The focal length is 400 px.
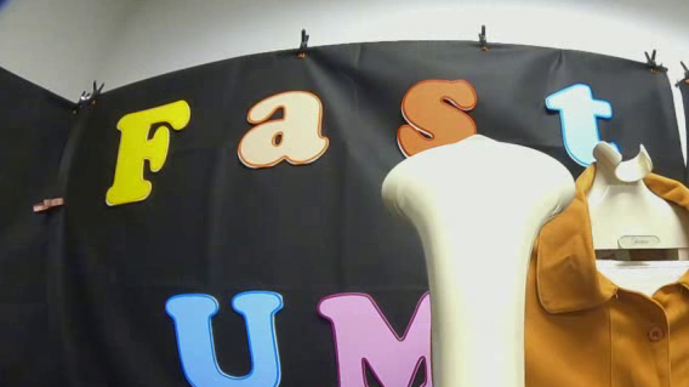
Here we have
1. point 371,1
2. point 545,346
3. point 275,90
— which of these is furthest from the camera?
point 371,1

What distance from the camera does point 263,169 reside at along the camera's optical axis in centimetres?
100.8

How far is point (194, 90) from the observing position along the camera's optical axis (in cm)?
112.3

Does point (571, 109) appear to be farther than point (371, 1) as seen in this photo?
No

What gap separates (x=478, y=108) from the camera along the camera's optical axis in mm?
992

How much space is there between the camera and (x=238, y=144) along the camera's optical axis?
3.410 feet

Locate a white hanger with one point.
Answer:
(627, 212)

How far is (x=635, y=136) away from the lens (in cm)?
91.9

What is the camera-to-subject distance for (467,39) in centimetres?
109.8

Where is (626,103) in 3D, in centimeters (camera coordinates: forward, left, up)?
(95.6, -79.8, 36.1)

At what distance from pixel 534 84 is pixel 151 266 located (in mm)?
1186

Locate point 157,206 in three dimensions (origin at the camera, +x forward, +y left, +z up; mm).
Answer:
(1027, 533, -11)

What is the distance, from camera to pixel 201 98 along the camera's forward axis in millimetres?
1106

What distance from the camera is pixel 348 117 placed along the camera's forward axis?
3.368ft

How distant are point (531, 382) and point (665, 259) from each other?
0.208 metres

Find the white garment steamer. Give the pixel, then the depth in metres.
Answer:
[476, 352], 0.109 metres

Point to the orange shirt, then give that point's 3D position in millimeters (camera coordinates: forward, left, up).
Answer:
[670,364], at (252, -307, -183)

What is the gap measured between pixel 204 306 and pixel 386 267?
18.75 inches

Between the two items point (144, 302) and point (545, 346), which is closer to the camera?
point (545, 346)

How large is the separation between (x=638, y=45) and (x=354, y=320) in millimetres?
1373
